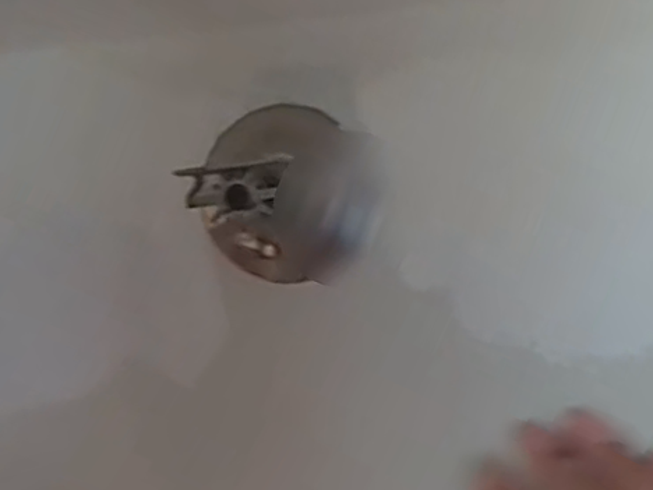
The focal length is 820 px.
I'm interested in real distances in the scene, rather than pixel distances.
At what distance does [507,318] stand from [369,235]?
2.52 inches

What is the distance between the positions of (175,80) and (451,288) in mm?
141

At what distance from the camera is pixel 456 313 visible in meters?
0.325

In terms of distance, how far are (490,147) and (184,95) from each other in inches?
5.15

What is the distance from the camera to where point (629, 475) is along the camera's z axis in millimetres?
280

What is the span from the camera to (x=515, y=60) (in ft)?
1.004

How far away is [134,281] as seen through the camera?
1.315 ft

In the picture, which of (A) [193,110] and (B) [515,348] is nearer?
(B) [515,348]

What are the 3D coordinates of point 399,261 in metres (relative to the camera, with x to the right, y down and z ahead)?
(0.029, 0.007, 0.326)

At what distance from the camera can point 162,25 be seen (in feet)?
1.060

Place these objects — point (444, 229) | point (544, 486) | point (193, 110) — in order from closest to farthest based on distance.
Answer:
point (544, 486) < point (444, 229) < point (193, 110)

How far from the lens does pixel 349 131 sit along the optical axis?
1.068ft

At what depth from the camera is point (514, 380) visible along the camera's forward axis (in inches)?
12.69

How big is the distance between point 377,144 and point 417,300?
64mm

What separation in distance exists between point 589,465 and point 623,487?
0.016 meters

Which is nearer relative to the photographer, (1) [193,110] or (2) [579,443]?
(2) [579,443]

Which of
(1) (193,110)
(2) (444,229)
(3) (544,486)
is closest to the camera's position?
(3) (544,486)

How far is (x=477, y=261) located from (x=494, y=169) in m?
0.036

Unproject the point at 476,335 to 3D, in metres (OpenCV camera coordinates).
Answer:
(0.060, 0.036, 0.325)

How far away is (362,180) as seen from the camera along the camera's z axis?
0.328 metres

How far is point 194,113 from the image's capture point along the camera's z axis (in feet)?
1.185

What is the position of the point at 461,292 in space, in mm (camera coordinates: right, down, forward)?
(53, 19, 323)
